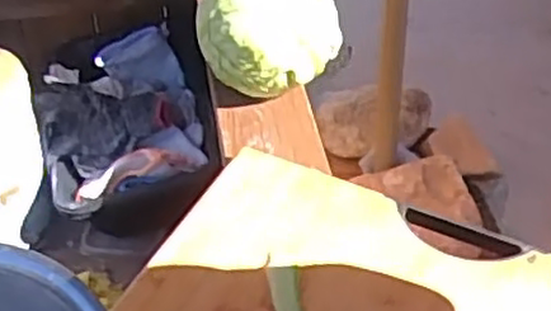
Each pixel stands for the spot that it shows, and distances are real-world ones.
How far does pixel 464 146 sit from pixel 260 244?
67.4 cm

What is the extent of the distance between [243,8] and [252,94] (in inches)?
3.10

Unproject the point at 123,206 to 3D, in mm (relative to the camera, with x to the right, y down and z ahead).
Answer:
(-144, 48, 791)

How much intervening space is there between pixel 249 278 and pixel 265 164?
4.08 inches

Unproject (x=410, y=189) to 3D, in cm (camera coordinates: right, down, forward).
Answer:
(17.5, 4.4, 106.4)

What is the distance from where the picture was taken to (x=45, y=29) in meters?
0.939

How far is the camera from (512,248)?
568 millimetres

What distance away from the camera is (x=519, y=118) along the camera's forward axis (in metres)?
1.861

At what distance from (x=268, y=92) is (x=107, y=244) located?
0.866 feet

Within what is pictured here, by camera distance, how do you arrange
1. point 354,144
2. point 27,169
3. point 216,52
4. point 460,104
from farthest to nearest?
point 460,104, point 354,144, point 27,169, point 216,52

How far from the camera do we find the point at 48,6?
3.006ft

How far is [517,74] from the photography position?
1.978 metres

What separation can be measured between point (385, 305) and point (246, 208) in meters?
0.122

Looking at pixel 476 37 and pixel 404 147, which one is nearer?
pixel 404 147

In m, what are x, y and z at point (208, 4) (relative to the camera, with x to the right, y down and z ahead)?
(-0.054, -0.123, 0.668)

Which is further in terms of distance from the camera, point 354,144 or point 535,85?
point 535,85

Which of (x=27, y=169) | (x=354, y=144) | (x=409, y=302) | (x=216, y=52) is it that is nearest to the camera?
(x=409, y=302)

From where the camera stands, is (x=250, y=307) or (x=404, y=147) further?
(x=404, y=147)

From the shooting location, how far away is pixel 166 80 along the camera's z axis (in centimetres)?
96.4

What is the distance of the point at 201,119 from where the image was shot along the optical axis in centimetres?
84.5

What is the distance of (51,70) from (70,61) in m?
0.025

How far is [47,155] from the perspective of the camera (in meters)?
0.807

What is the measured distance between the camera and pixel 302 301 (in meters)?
0.536
